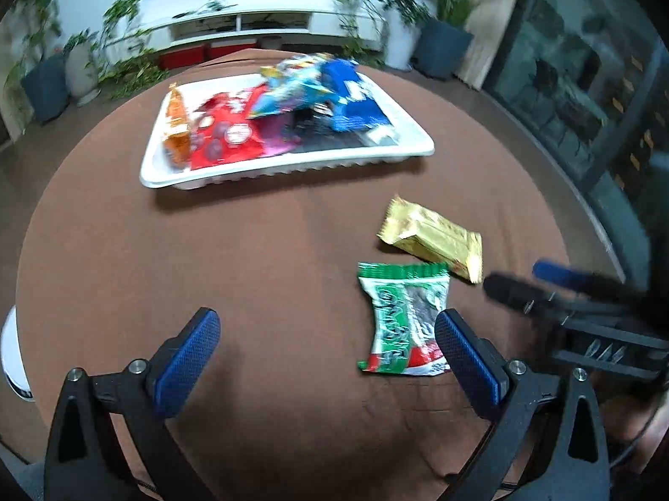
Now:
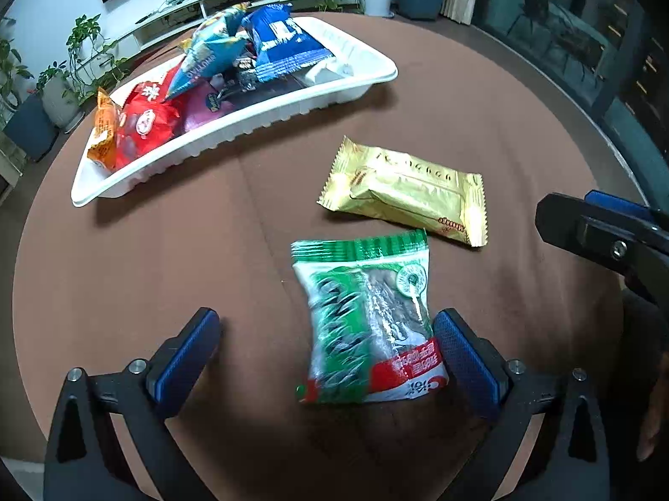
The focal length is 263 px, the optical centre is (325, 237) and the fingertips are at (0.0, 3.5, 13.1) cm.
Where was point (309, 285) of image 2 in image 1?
[371, 292]
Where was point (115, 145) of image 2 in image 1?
[190, 141]
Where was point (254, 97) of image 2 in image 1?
[322, 139]
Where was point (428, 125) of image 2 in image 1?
[447, 192]
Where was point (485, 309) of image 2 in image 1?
[478, 324]
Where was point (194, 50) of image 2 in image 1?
[291, 87]
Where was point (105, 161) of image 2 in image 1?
[178, 153]
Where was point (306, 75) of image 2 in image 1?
[367, 133]
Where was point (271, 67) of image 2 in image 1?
[344, 119]
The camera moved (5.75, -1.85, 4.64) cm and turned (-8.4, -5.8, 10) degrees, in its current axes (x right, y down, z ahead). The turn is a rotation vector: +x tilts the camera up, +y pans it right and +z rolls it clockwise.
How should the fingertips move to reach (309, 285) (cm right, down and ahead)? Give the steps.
In image 1: (371, 292)
Lens distortion: small
Corrected for the turn = (371, 292) rotated by (8.4, 5.8, -10) degrees = (404, 243)
Shift in x = 404 - 309 = 95 px
Pixels from centre = 404 - 325 = 79 px
Depth = (focal length * move right - pixels from centre * move ahead) / shift = (263 * 5.75 - 79 * 4.64) / 95 = (1512.25 - 366.56) / 95 = 1145.69 / 95 = 12.1 cm
Right of the camera = (x - centre x) * depth / focal length = (309 - 325) * 12.1 / 263 = -0.7 cm
Down from the camera = (y - centre y) * depth / focal length = (285 - 237) * 12.1 / 263 = 2.2 cm
From the fingertips = (right, down, depth) - fingertips = (-0.7, 2.2, 12.1) - (0.0, 3.5, 13.1) = (-0.7, -1.3, -1.0) cm
Would closing now pinch that exact spot? maybe
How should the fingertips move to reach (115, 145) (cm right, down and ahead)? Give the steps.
In image 1: (190, 141)
Lens distortion: too large to triangulate
Estimated depth ~ 15.7 cm
Right of the camera ~ -17.6 cm
Down from the camera ~ -7.8 cm
From the fingertips = (right, down, depth) - fingertips = (-17.6, -7.8, 15.7) - (0.0, 3.5, 13.1) = (-17.6, -11.3, 2.6) cm
Would closing now pinch that exact spot? no
